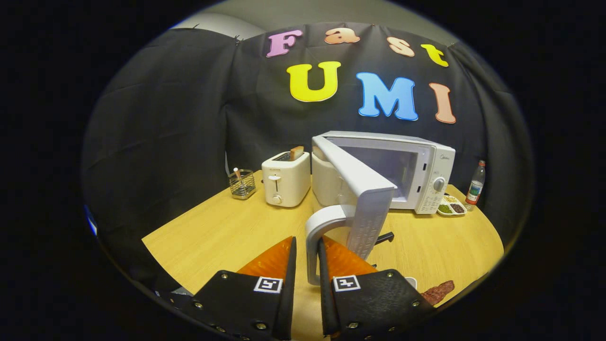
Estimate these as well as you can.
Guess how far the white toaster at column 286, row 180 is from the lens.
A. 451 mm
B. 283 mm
A
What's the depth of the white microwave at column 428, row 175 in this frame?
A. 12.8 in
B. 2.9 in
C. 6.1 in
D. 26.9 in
A
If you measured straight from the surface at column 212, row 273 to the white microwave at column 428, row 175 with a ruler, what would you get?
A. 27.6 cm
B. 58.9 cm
B
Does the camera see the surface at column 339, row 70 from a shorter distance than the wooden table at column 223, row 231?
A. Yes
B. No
B
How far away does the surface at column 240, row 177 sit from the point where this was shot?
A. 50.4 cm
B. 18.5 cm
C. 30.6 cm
A
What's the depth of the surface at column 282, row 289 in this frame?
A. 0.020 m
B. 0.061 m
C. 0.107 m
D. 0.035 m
B
